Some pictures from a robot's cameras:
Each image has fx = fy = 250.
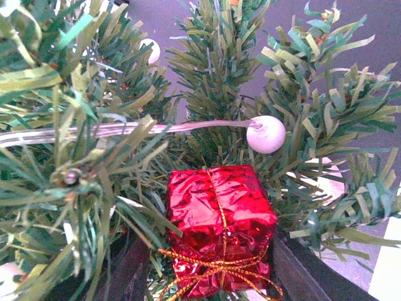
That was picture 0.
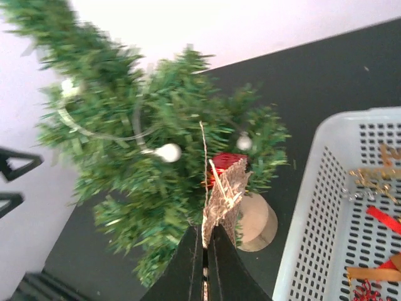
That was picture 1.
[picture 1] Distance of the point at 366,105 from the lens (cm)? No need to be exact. 45
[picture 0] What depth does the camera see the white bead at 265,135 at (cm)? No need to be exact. 9
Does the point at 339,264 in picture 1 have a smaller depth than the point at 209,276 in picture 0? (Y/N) N
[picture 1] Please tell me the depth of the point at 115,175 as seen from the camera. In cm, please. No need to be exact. 21
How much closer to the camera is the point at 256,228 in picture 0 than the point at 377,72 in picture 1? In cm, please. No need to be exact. 40
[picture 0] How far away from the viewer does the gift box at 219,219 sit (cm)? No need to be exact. 8
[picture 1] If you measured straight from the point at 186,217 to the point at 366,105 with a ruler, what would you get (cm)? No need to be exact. 43
